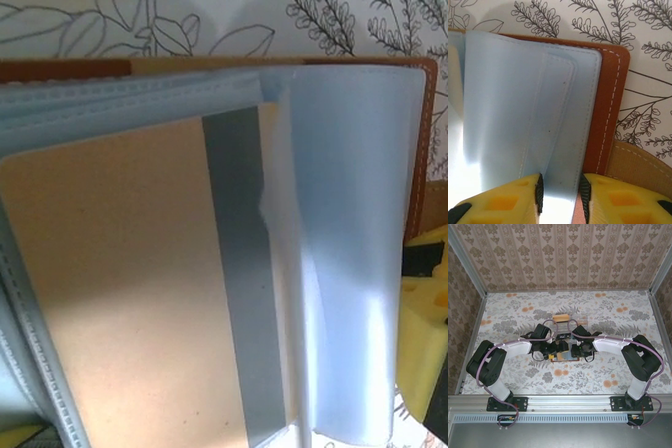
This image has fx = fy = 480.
The tan card at (138, 319) - right of the hand or not? (Y/N)
Answer: N.
remaining end effector advance to the tan card at (138, 319) in m? Use a full sentence.
Answer: The fingertips would draw level with the tan card at (138, 319) after a forward move of 0.009 metres.
